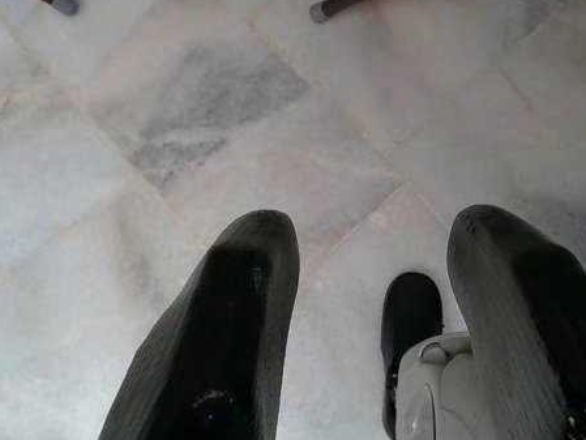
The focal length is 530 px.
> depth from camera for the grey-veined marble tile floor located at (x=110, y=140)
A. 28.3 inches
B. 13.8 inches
A
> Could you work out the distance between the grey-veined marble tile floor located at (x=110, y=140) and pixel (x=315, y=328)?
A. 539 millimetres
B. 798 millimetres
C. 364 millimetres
C
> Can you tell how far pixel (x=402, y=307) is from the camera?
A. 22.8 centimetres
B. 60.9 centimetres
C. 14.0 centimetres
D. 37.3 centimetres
B
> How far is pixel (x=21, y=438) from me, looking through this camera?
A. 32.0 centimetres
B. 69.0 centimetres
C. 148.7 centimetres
B
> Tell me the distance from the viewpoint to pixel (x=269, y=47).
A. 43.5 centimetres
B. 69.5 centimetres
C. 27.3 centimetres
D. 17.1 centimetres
B
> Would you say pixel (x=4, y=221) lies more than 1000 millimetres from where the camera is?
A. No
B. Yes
A
